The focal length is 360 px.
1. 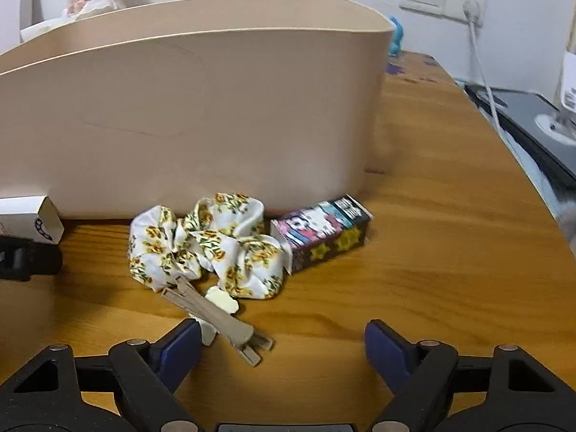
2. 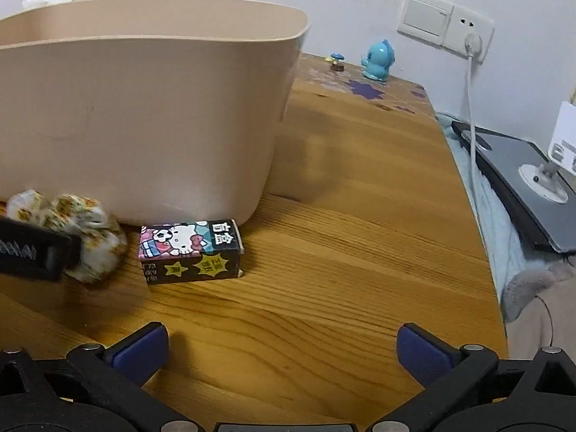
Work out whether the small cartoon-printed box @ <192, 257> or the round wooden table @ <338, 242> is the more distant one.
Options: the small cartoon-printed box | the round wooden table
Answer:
the round wooden table
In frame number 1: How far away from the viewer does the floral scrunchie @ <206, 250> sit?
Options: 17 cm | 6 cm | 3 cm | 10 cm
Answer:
17 cm
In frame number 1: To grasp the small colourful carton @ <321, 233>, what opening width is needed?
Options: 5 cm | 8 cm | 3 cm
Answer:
3 cm
